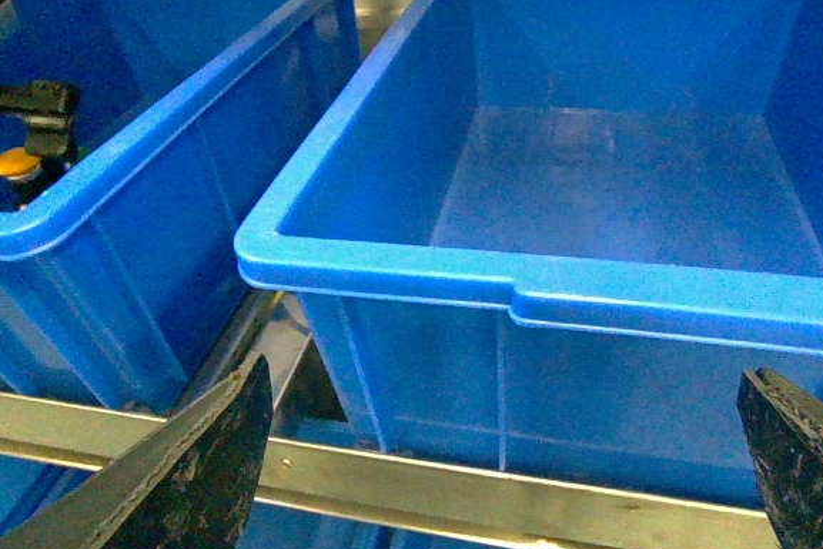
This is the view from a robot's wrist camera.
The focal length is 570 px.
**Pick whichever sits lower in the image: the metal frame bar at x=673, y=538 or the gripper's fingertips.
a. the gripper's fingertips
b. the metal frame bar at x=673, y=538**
b

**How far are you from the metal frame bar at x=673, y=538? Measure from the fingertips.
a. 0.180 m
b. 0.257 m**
b

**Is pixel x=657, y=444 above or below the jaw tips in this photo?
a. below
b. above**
a

